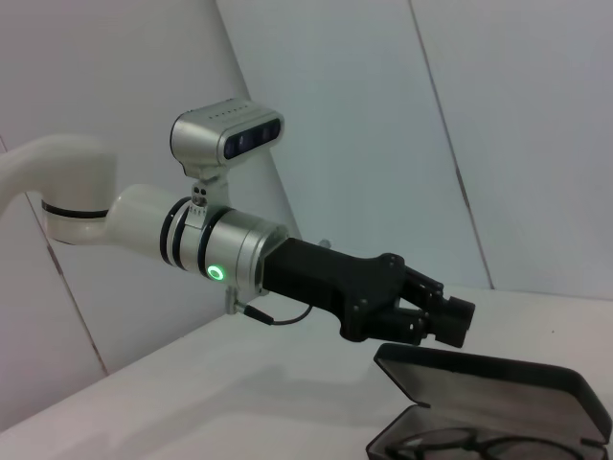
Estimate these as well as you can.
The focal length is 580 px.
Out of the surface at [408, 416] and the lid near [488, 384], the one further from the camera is the surface at [408, 416].
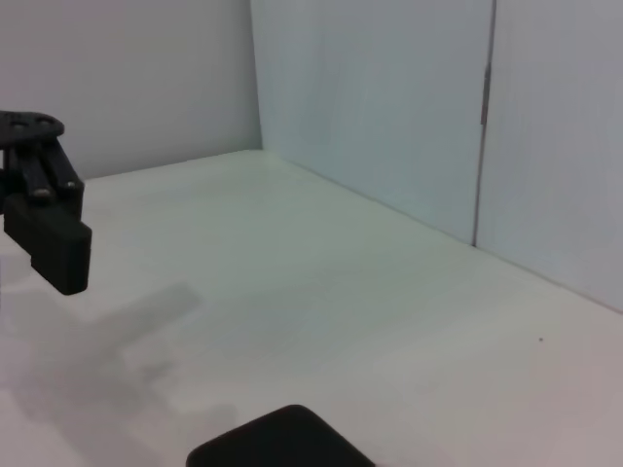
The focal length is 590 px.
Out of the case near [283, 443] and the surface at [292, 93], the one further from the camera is the surface at [292, 93].
